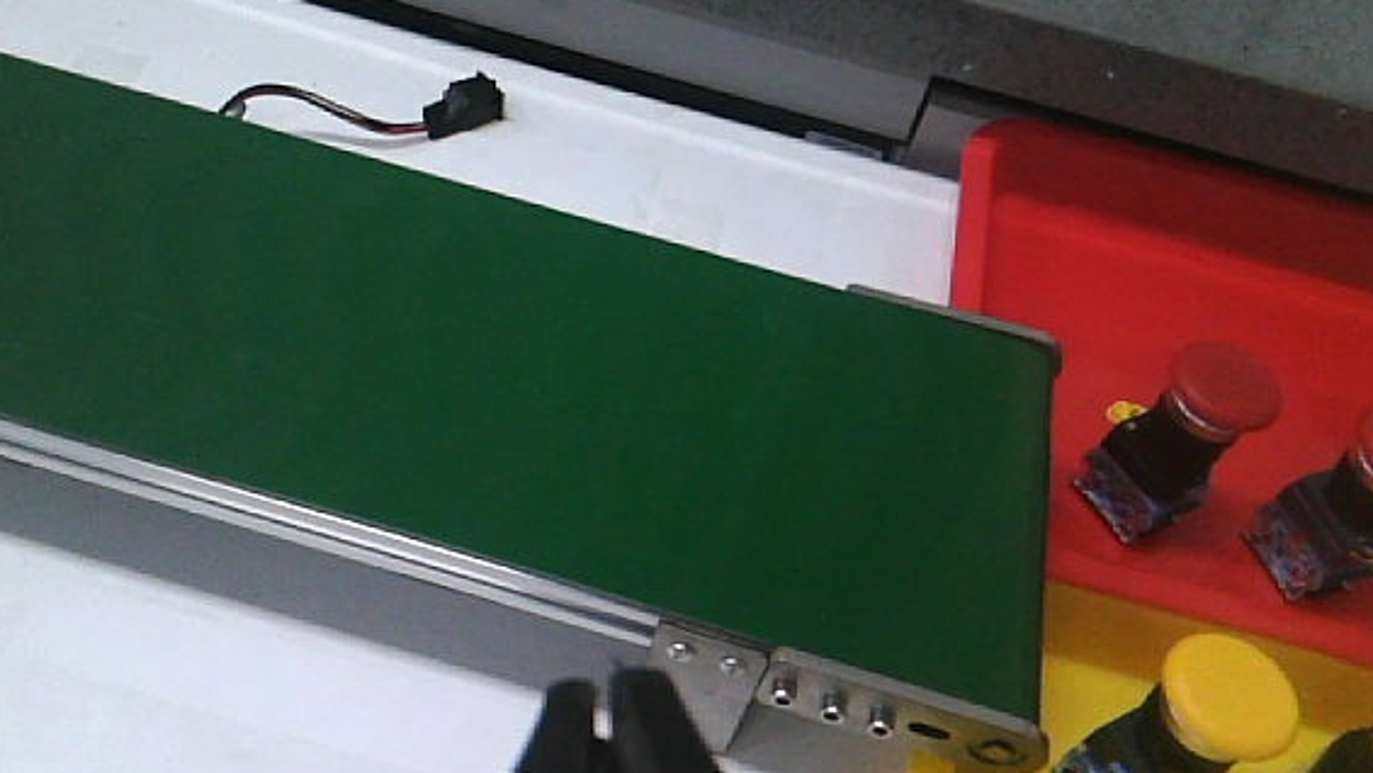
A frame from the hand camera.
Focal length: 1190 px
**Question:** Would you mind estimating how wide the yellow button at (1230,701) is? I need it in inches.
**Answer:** 1.4

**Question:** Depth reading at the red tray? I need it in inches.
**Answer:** 22.1

